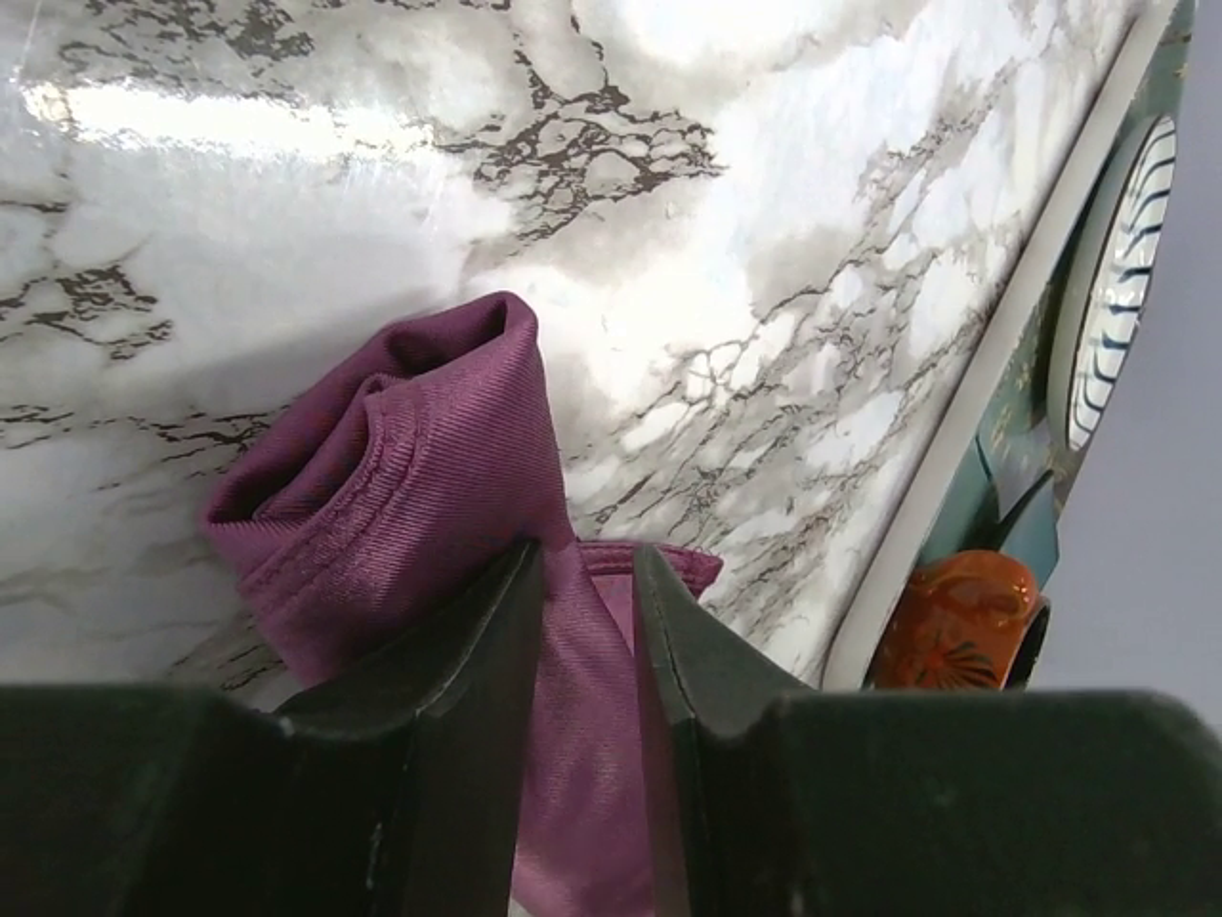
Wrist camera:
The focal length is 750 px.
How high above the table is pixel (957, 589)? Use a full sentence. Relative to the table, the height of pixel (957, 589) is 3.5 cm.
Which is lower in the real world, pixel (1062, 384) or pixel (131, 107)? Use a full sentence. The one that's lower is pixel (131, 107).
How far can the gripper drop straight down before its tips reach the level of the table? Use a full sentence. To bring its tips level with the table, the hand must descend 1.6 cm.
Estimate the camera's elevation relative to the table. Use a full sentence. The camera is 10.8 cm above the table.
